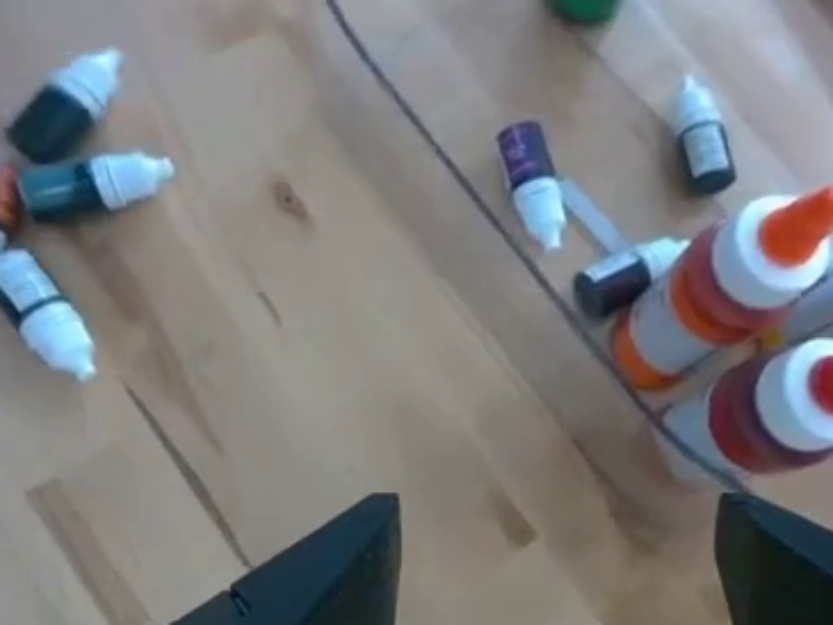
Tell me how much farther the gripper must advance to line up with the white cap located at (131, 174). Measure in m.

0.171

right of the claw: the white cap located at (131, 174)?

No

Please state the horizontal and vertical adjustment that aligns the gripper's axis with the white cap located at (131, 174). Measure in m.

0.141 to the left and 0.042 up

